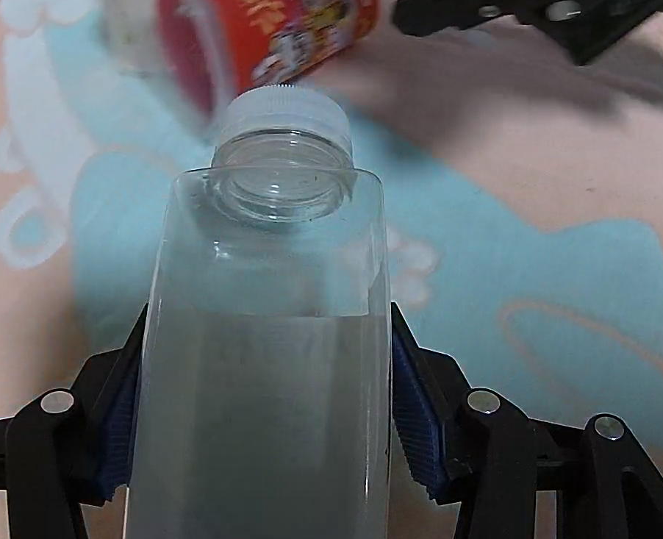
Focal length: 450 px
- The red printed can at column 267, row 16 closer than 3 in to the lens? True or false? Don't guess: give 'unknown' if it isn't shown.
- False.
